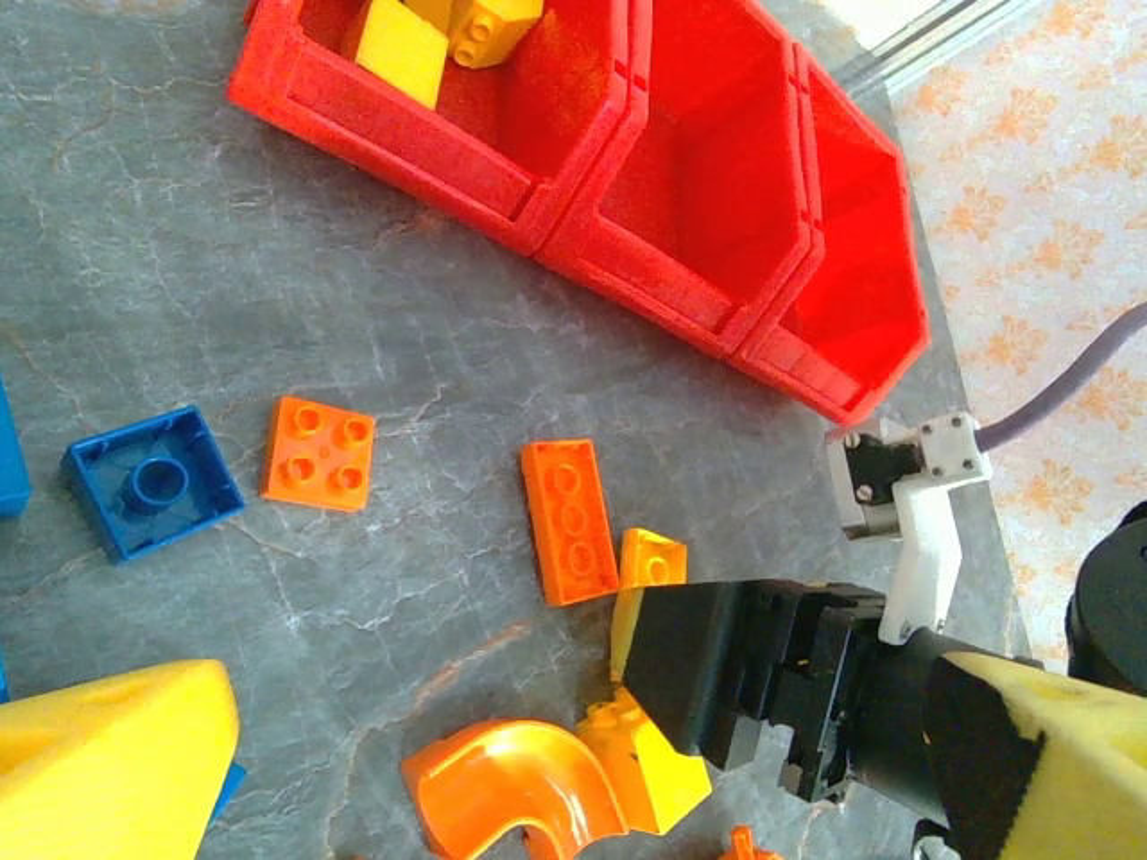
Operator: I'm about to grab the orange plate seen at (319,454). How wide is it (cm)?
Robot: Around 3.3 cm, I'd say.
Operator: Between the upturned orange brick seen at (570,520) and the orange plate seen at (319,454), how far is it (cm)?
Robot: Somewhere around 10.6 cm.
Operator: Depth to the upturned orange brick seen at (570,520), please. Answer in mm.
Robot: Around 287 mm.
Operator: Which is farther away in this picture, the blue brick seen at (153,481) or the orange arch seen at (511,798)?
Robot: I think the orange arch.
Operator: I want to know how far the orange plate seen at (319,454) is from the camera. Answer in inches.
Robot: The camera is 8.8 in from the orange plate seen at (319,454).
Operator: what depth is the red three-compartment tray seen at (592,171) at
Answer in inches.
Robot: Close to 10.5 in.
